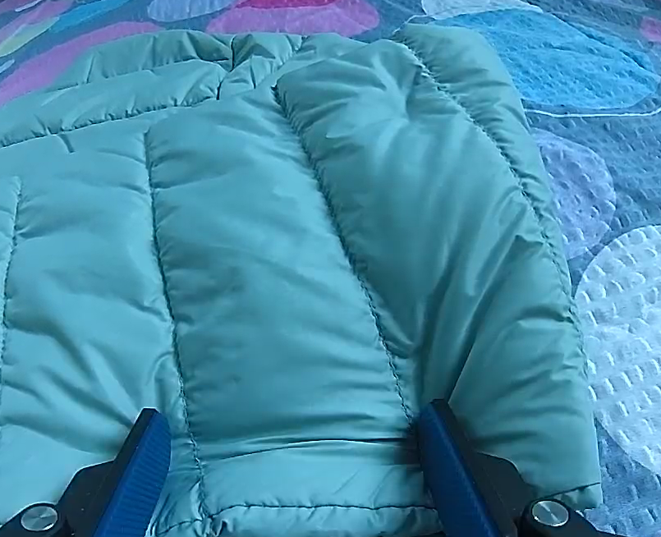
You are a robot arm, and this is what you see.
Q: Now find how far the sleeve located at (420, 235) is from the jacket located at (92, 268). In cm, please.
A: Best guess: 8.9 centimeters.
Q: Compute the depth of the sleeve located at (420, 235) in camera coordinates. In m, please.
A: It's 0.123 meters away.
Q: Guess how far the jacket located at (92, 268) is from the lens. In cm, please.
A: 13.0 centimeters or so.
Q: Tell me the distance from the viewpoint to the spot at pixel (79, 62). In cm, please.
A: It's 24.3 centimeters away.
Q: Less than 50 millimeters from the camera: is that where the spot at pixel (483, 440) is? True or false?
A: False.
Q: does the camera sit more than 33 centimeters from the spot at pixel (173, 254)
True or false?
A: False.
